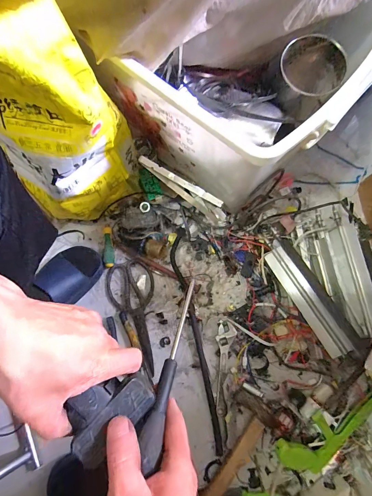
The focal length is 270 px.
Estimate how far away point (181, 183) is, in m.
0.61
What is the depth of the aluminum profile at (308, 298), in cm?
61.2
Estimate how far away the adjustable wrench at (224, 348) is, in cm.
60.8
